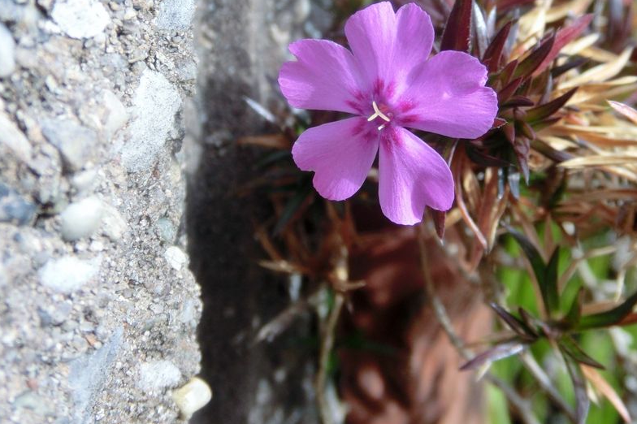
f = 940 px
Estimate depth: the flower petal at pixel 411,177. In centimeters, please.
about 8.6 cm
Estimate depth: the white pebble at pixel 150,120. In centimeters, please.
about 8.6 cm
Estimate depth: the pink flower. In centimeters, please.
about 8.7 cm
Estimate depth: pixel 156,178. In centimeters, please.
about 8.8 cm
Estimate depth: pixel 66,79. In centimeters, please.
about 7.6 cm
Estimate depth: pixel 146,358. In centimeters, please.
about 8.9 cm
